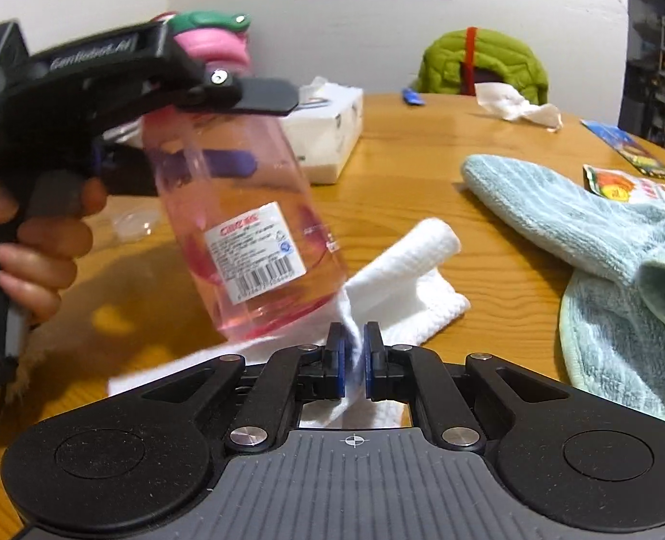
- direct distance the surface at 541,44–the wooden table at 495,255: 174.0 centimetres.
- the green jacket at 486,61 to the light blue towel at 630,274 straight line: 150.8 centimetres.
- the surface at 537,125 depth from viewpoint: 48.4 centimetres.
- the surface at 543,101 depth value: 125.5 centimetres.
- the light blue towel at 630,274 z-depth: 13.4 centimetres.
